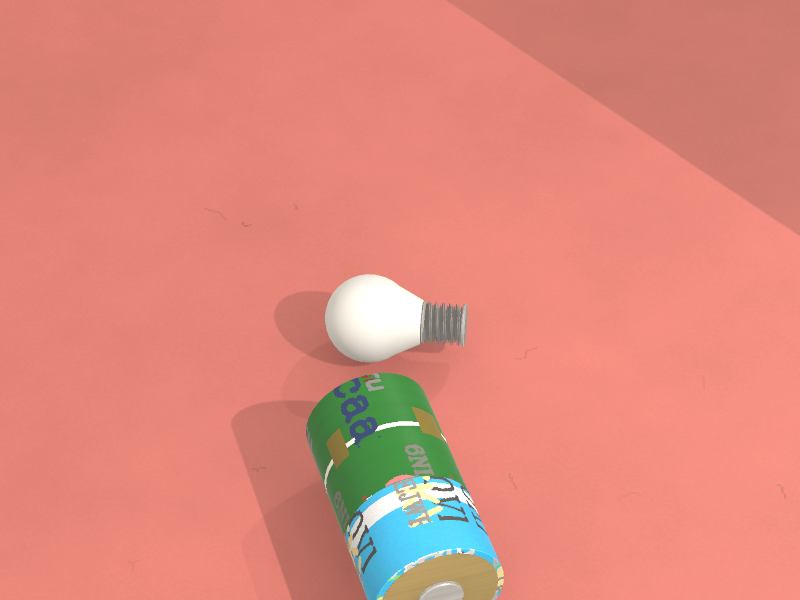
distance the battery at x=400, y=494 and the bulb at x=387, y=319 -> 7.4 centimeters
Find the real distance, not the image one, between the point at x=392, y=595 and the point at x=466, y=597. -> 2.0 centimeters
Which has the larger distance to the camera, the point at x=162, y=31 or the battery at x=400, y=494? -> the point at x=162, y=31
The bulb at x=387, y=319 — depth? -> 59.7 centimeters
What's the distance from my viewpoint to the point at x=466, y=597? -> 53.7 centimeters
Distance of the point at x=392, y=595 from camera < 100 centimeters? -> yes
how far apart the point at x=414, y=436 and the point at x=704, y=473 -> 8.4 centimeters
